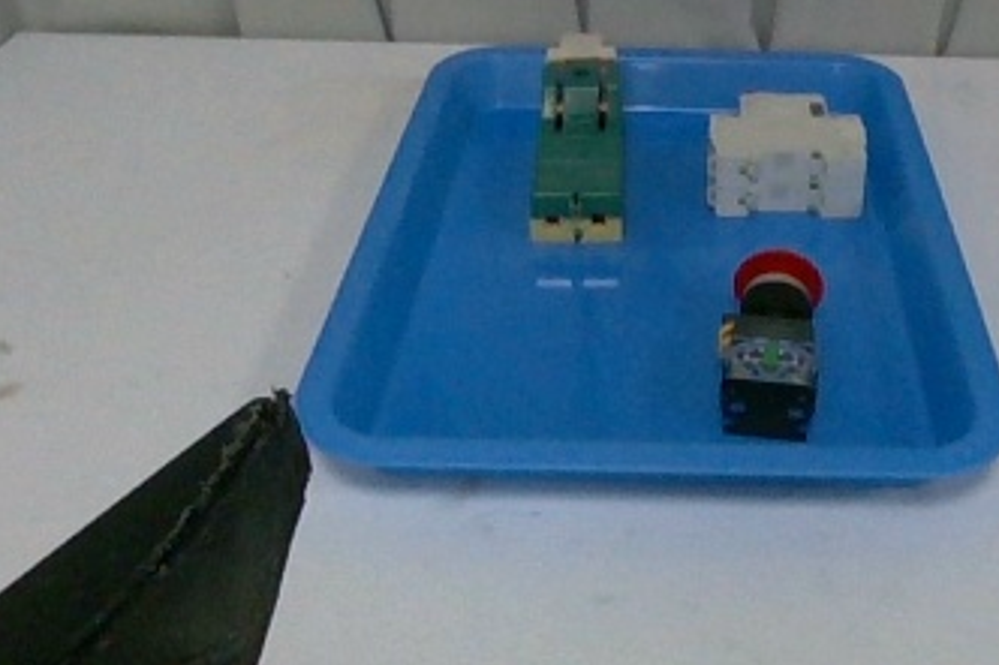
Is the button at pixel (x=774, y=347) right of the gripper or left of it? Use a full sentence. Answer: The button at pixel (x=774, y=347) is positioned to the gripper's right.
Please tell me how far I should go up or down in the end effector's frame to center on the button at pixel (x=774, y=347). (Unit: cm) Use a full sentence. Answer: The up/down move of the end effector in its own frame that lines it up with the button at pixel (x=774, y=347) is 22 centimeters down.
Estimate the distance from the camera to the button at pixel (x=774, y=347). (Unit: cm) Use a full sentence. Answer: In camera coordinates, the button at pixel (x=774, y=347) has a depth of 46 centimeters.
